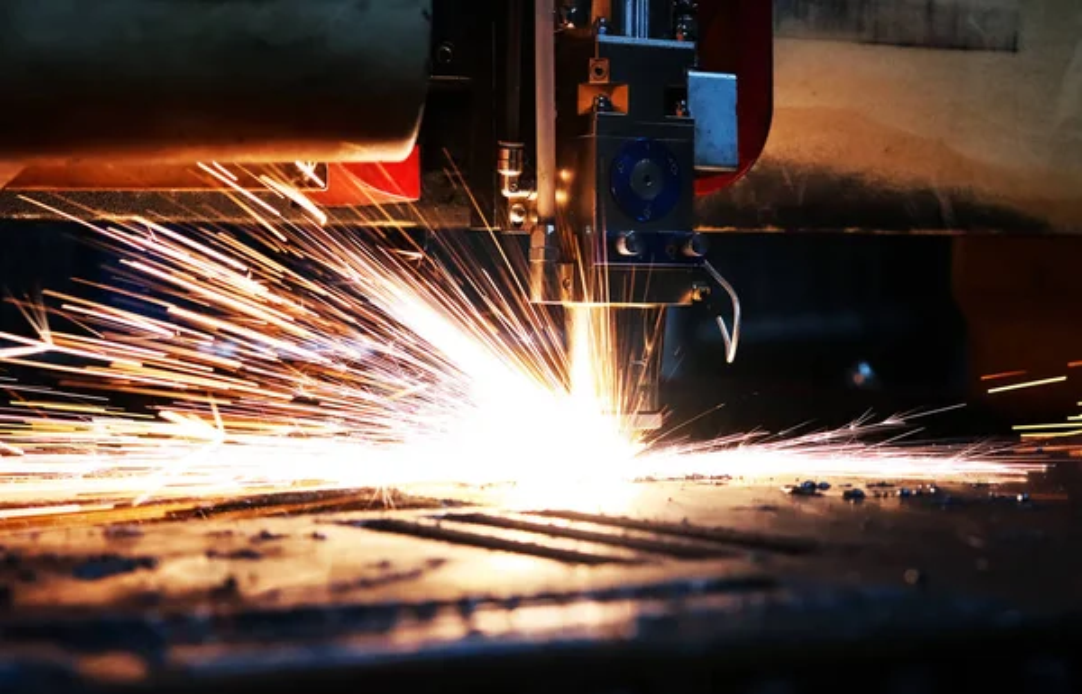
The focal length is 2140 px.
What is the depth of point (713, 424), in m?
2.179
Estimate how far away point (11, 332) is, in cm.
204.0
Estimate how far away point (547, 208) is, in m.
1.577
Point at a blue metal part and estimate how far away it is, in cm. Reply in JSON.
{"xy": [715, 119], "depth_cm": 159.5}
